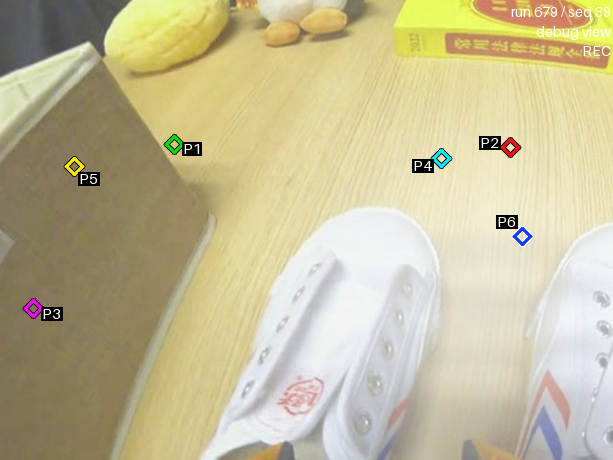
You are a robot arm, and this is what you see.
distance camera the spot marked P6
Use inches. 10.0 inches
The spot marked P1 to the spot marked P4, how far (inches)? 10.0 inches
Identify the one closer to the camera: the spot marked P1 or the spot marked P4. the spot marked P4
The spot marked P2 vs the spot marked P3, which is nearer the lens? the spot marked P3
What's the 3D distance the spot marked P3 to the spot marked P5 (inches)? 3.2 inches
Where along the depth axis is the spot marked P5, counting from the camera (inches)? 8.1 inches
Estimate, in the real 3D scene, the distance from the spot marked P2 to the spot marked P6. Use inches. 3.6 inches
